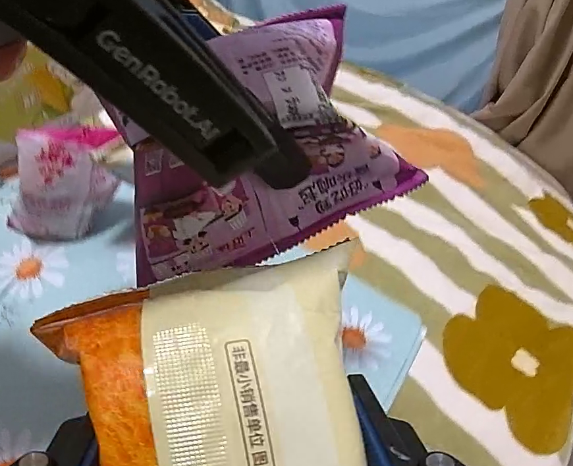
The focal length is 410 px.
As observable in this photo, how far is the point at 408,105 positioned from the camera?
99.5cm

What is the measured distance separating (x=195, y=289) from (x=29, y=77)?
32.8 cm

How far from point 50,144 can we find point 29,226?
0.233ft

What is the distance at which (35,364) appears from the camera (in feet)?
0.682

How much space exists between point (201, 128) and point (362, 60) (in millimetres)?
1578

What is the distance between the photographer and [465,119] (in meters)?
1.093

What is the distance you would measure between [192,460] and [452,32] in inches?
60.68

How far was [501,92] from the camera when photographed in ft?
3.683

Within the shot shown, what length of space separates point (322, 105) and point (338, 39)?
0.172ft

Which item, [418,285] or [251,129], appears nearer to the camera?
[251,129]

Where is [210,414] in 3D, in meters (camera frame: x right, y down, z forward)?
(-0.015, 0.038, 0.077)

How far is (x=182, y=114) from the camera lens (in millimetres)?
81

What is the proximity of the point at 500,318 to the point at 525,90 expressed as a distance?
0.797m

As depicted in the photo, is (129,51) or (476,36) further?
(476,36)

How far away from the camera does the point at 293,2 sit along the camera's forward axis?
4.785 feet

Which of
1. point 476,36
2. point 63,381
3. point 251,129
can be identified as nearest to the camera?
point 251,129

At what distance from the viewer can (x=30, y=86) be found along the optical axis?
30.5 cm

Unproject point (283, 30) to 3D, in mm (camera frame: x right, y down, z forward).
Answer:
(1, -87, 159)

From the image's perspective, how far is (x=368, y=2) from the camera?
1.334 metres

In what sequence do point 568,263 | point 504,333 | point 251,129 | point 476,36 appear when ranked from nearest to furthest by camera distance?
point 251,129 → point 504,333 → point 568,263 → point 476,36

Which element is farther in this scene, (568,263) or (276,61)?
(568,263)

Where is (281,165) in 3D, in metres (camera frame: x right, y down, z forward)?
(-0.002, -0.025, 0.150)

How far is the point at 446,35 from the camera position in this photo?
1.265 m
